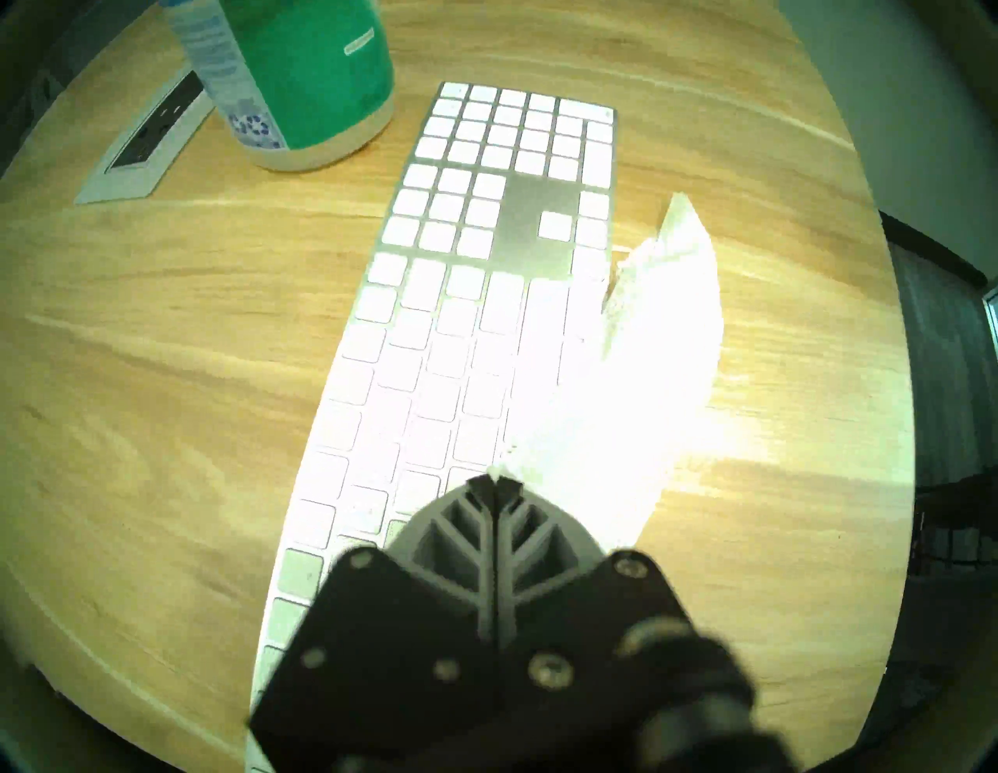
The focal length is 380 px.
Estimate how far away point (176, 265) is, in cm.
18.9
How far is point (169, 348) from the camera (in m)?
0.172
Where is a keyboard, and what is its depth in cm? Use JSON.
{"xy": [480, 296], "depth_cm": 17.3}
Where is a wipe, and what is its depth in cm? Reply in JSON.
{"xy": [601, 447], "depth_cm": 15.1}
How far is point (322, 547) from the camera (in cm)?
13.7
